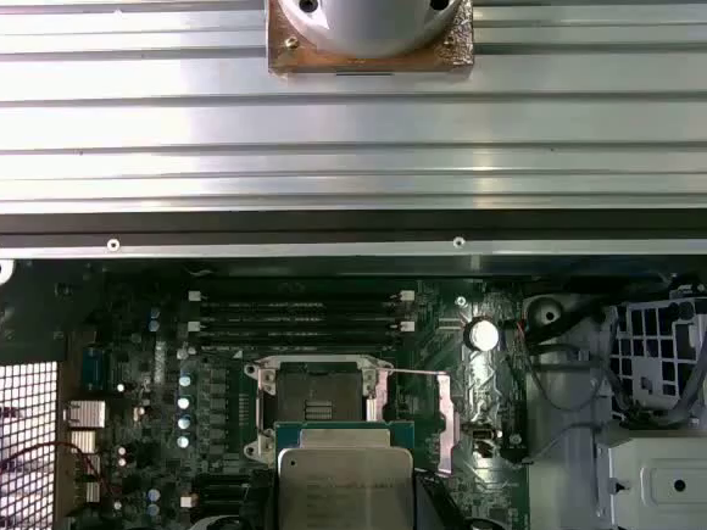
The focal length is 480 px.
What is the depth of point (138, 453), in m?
0.330
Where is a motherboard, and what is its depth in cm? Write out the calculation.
Location: (199, 362)
Endpoints: (71, 406), (524, 406)
Span in the image = 524 - 71 = 453 px
Physical span ~ 30.2 cm
Distance from the camera = focal length * physical span / span in the image = 480 * 30.2 / 453 = 32.0 cm
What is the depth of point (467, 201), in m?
0.360
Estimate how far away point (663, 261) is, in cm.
21.0
